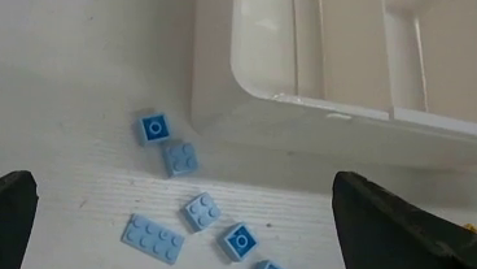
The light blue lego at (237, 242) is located 14.8 centimeters from the end effector's fingertips.
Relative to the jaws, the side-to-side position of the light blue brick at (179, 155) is 1.1 centimeters left.
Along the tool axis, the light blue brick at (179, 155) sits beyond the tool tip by 8.6 centimeters.
